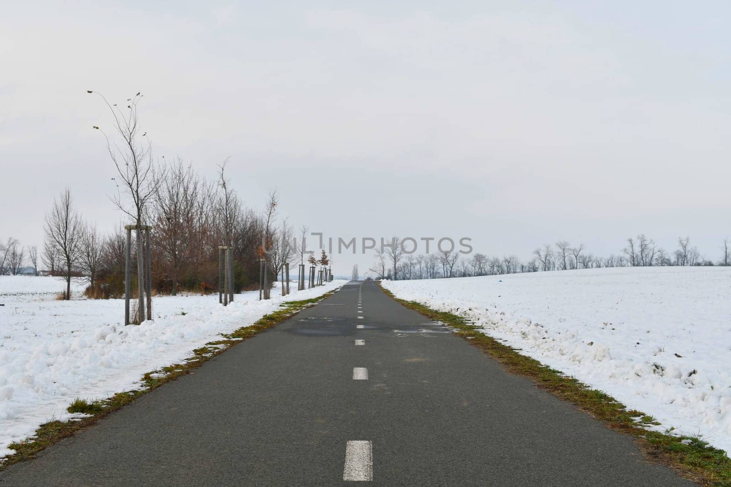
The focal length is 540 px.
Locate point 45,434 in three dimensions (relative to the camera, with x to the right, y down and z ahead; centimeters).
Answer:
(-313, 187, 527)

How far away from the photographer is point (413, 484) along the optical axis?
13.0ft

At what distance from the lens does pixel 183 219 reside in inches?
1658

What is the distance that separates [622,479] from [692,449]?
4.25 feet

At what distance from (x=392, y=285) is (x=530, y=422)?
72.9 m

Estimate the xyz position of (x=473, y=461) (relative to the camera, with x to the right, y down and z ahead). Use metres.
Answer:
(0.90, 1.83, 4.51)

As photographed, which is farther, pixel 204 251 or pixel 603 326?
pixel 204 251

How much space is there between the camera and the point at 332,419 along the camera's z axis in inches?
230

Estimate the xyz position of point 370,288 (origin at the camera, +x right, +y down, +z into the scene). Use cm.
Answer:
(59, 556, 6619)

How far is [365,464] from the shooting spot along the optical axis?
4.36m

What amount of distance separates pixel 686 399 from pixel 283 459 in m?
5.22

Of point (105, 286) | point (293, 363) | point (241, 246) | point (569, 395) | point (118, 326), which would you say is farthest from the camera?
point (241, 246)

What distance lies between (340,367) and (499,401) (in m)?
3.22

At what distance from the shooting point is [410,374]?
28.7 feet

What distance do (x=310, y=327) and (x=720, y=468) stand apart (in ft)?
42.9

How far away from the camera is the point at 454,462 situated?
14.7ft

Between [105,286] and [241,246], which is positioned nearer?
[105,286]

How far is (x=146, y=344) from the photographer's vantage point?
11.2m

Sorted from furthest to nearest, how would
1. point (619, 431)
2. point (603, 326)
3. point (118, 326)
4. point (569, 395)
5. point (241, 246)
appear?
point (241, 246) > point (603, 326) > point (118, 326) > point (569, 395) > point (619, 431)

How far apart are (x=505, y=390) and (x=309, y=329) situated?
9.12 meters

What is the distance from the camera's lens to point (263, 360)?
10094 mm

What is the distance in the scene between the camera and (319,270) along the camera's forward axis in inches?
3135
